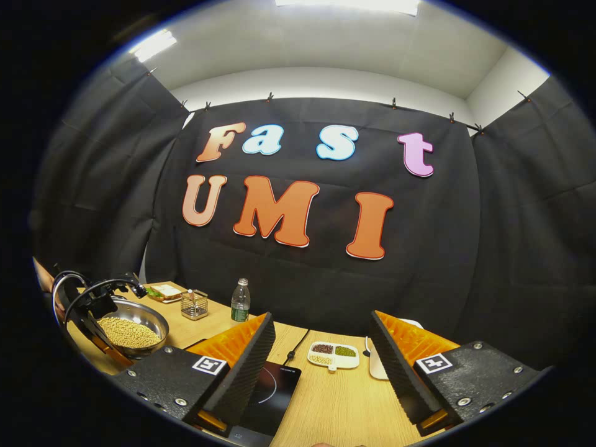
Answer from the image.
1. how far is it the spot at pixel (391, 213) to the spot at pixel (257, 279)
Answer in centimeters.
approx 57.2 cm
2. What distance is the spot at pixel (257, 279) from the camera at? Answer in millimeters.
It's about 733 mm away.
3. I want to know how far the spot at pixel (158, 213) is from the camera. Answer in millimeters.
Around 878 mm.
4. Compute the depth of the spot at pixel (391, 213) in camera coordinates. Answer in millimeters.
650 mm, roughly.
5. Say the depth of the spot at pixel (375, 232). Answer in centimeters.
64.9 cm, roughly.
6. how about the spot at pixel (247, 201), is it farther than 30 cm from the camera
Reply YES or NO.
YES
